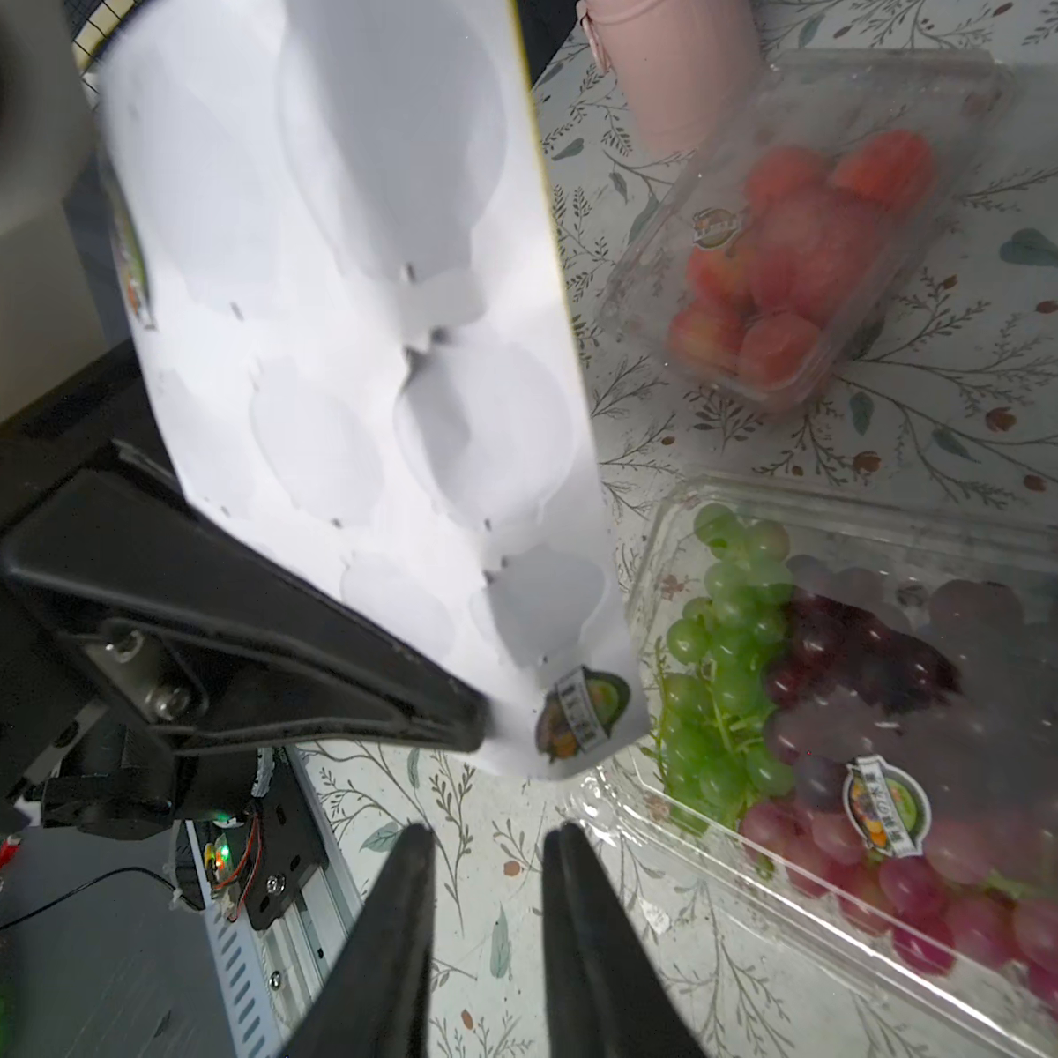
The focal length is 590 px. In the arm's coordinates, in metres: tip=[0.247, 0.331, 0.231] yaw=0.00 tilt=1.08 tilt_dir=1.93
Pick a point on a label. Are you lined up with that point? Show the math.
Label: at (890, 813)
Where the gripper would land if lowered vertically: (764, 871)
Error right in the image ≈ 0.051 m
Error up in the image ≈ 0.013 m
Image right, in the arm's axes = (cos(yaw), sin(yaw)) = (cos(0.00), sin(0.00)) = (1.000, 0.000)
Image up, in the arm's axes = (-sin(yaw), cos(yaw)) = (0.000, 1.000)
Move = error right * image right + error up * image up = 0.051 * (1.000, 0.000) + 0.013 * (0.000, 1.000) = (0.051, 0.013) m
Target = tip + move = (0.247, 0.331) + (0.051, 0.013) = (0.298, 0.344) m
Distance to move = sqrt(0.051^2 + 0.013^2) = 0.053 m
Lined up (within 0.02 m)? 0.053 >= 0.02, so no
